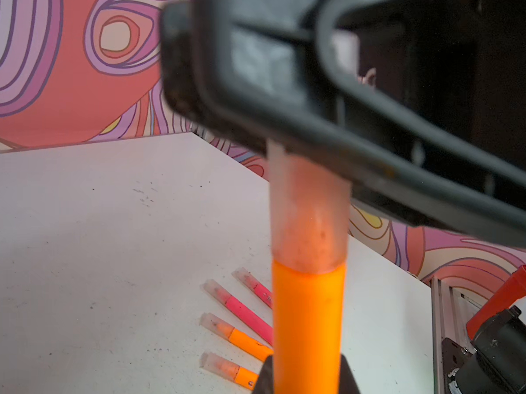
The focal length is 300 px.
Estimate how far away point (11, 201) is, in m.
0.38
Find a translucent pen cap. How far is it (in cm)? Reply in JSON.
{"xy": [215, 363], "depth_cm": 30.9}
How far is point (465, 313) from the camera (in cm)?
63.4
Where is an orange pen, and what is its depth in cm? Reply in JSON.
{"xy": [241, 340], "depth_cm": 34.6}
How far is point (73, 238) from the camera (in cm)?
37.3
